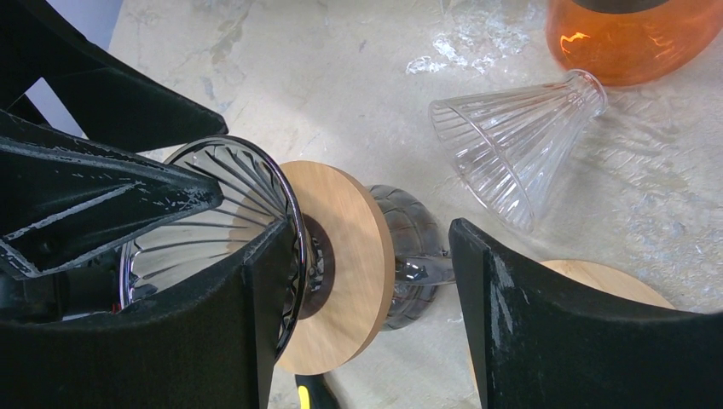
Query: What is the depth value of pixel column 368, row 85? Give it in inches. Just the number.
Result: 12.4
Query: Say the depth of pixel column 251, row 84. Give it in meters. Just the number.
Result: 0.396
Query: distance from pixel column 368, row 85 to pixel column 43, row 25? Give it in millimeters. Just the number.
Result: 211
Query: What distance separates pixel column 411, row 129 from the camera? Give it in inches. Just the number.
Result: 11.5
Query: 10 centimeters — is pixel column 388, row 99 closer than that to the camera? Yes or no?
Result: No.
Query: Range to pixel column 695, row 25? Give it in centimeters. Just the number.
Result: 17.5
